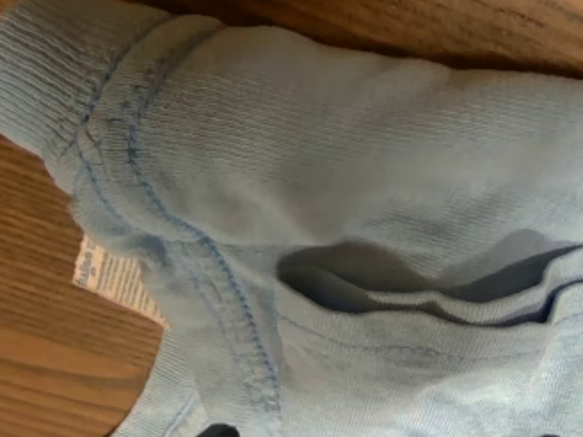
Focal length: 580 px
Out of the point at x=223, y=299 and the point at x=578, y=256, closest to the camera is the point at x=578, y=256.
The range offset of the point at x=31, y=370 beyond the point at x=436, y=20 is 76 mm.
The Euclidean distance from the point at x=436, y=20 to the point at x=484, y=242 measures 46 mm.
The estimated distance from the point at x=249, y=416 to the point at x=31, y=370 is 66 mm.
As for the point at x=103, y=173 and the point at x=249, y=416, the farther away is the point at x=249, y=416.
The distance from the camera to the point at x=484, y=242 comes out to 118 mm.
